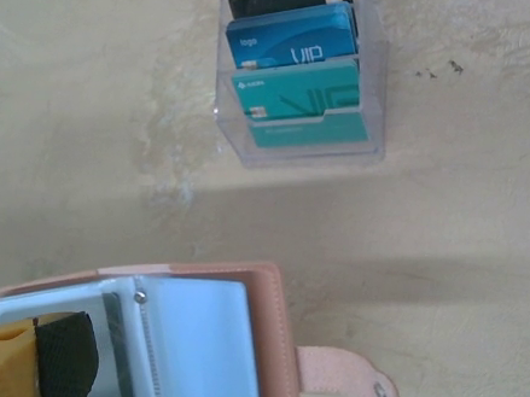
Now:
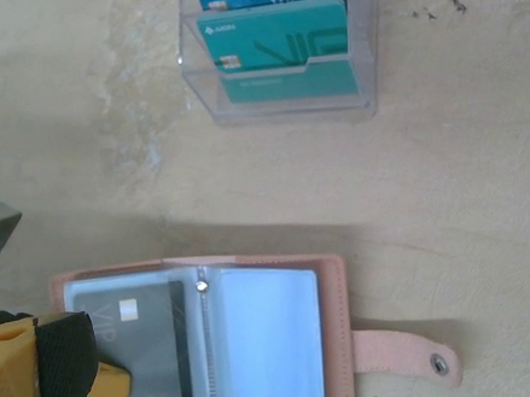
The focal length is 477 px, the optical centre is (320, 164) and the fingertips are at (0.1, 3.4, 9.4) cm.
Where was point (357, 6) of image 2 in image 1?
[368, 67]
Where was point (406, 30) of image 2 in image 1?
[410, 87]
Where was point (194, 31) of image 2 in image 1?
[229, 86]
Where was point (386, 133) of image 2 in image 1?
[393, 175]
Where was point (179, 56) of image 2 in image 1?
[214, 106]
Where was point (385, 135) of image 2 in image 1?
[391, 177]
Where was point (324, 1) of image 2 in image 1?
[339, 63]
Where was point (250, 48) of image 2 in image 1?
[276, 101]
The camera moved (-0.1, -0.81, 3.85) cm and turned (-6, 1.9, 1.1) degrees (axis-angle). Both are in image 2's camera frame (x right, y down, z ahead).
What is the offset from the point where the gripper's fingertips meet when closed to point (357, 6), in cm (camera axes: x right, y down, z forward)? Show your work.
Same point in image 1: (368, 67)
Lens distortion: small
Corrected for the turn = (368, 67) rotated by (6, -1.9, -1.1) degrees = (351, 13)
Disparity in y = 13 - 6 = 7 px, too small to triangulate
Depth by eye ≈ 25.6 cm
Right of the camera = (x - centre x) * depth / focal length = (357 - 320) * 25.6 / 477 = 2.0 cm
Down from the camera = (y - centre y) * depth / focal length = (6 - 164) * 25.6 / 477 = -8.5 cm
From the fingertips = (right, down, depth) - fingertips = (2.0, -8.5, 25.6) - (0.1, 3.4, 9.4) = (1.9, -11.9, 16.2) cm
Between the fingers? no
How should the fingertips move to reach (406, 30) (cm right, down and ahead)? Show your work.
Same point in image 1: (410, 87)
Lens distortion: small
Corrected for the turn = (410, 87) rotated by (6, -1.9, -1.1) degrees = (394, 34)
Disparity in x = 394 - 406 = -12 px
Pixels from centre = 394 - 320 = 74 px
Depth = (focal length * move right - pixels from centre * move ahead) / disparity = (477 * (-0.1) - 74 * 3.85) / (-12) = (-47.7 - 284.9) / (-12) = -332.6 / (-12) = 27.7 cm
Right of the camera = (x - centre x) * depth / focal length = (406 - 320) * 27.7 / 477 = 5.0 cm
Down from the camera = (y - centre y) * depth / focal length = (30 - 164) * 27.7 / 477 = -7.8 cm
From the fingertips = (right, down, depth) - fingertips = (5.0, -7.8, 27.7) - (0.1, 3.4, 9.4) = (4.9, -11.2, 18.3) cm
Between the fingers? no
